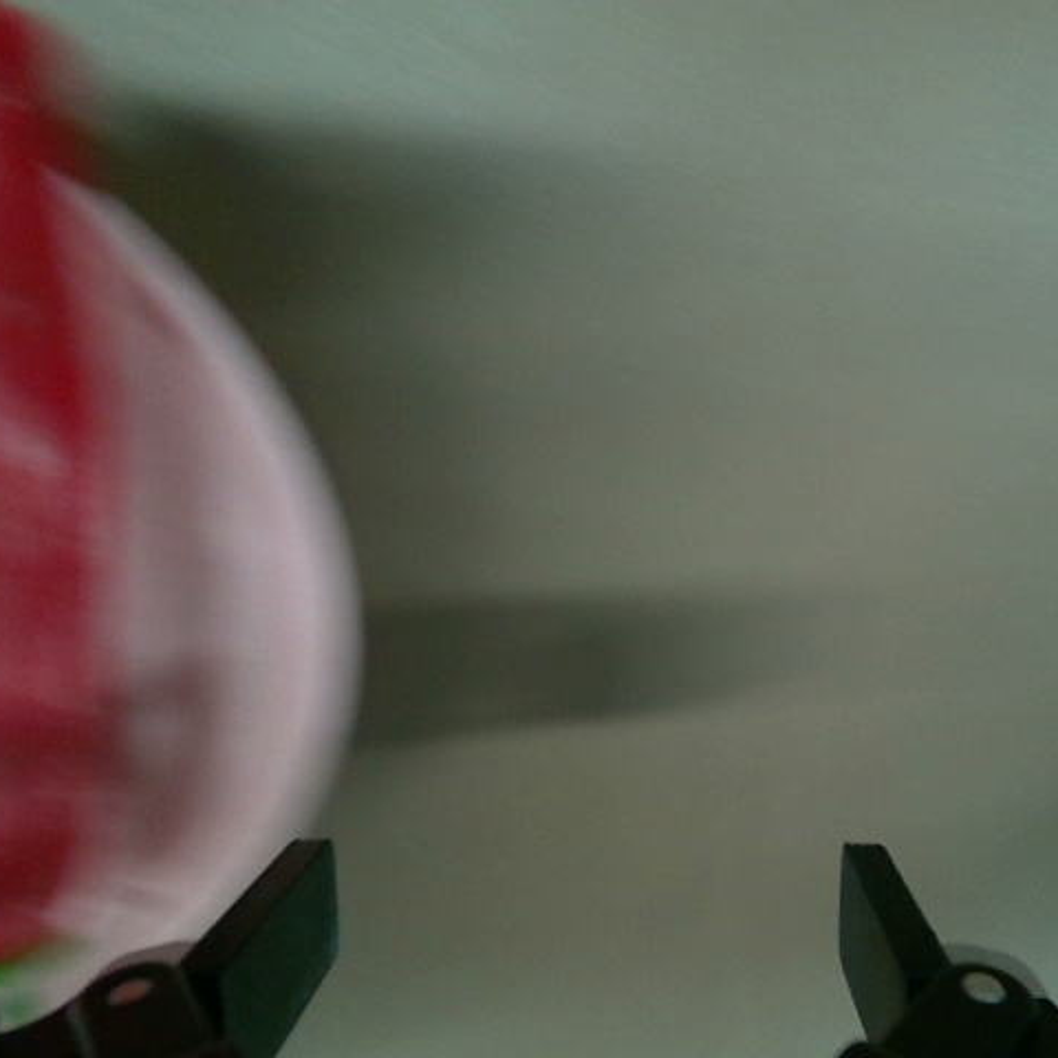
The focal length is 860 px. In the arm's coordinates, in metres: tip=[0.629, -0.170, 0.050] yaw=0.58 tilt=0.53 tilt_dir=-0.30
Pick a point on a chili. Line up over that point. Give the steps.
Chili: pixel (12, 640)
Where the gripper would land: (520, 685)
Error right in the picture ≈ -0.086 m
Error up in the picture ≈ 0.055 m
Picture right, in the arm's axes = (cos(yaw), sin(yaw)) = (cos(0.58), sin(0.58)) = (0.836, 0.548)
Picture up, in the arm's axes = (-sin(yaw), cos(yaw)) = (-0.548, 0.836)
Move = error right * picture right + error up * picture up = -0.086 * (0.836, 0.548) + 0.055 * (-0.548, 0.836) = (-0.102, -0.001) m
New position = tip + move = (0.629, -0.170) + (-0.102, -0.001) = (0.527, -0.171) m
Length of the move = sqrt((-0.102)^2 + (-0.001)^2) = 0.102 m
Already lined up (within 0.02 m)? 0.102 >= 0.02, so no
